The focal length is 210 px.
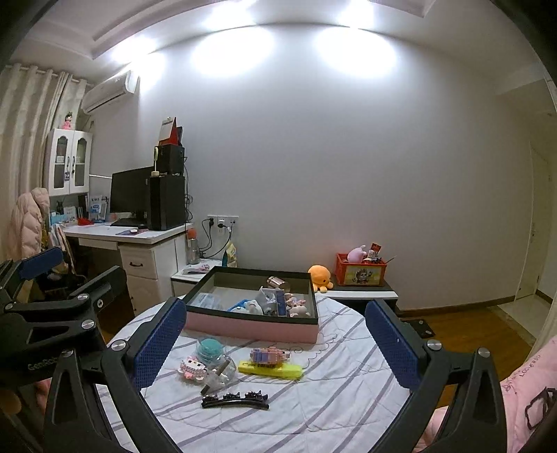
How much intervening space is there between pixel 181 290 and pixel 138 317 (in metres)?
0.950

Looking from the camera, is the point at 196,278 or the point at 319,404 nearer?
the point at 319,404

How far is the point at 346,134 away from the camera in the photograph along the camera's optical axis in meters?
1.336

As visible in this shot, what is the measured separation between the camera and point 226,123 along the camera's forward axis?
1.409 meters

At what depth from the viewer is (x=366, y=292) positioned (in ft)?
4.034

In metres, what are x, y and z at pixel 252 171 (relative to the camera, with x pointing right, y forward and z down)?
(-0.152, 1.464, -0.477)

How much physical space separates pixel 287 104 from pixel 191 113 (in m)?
0.756

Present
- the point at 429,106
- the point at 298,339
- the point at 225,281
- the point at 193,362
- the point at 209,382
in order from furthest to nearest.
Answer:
the point at 429,106, the point at 225,281, the point at 298,339, the point at 193,362, the point at 209,382

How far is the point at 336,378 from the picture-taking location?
277 mm

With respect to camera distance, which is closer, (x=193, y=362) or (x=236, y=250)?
(x=193, y=362)

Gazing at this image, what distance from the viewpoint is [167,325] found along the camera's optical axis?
0.084 m

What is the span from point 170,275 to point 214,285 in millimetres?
861

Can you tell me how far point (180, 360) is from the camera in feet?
0.988

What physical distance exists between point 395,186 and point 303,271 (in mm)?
943

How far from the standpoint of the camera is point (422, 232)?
1406 mm

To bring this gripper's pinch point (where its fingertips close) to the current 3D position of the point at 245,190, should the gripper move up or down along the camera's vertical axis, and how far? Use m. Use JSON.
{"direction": "up", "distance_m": 0.381}

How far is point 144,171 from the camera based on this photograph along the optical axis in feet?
4.529

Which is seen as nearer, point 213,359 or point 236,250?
point 213,359

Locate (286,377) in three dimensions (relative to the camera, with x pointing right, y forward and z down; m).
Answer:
(0.020, 0.287, 0.217)

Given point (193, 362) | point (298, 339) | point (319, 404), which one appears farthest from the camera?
point (298, 339)

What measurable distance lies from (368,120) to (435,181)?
2.377 ft

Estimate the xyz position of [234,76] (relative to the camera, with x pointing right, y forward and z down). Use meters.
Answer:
(-0.312, 1.317, -1.272)

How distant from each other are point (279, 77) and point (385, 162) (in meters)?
1.015

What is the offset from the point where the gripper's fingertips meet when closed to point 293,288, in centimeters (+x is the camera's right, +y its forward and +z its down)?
(5.2, 45.6, 10.1)

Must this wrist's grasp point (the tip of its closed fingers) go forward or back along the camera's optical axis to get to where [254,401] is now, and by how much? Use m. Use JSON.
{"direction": "forward", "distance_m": 0.100}

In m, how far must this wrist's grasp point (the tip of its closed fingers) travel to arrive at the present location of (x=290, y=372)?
0.233

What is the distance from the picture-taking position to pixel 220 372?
0.271 m
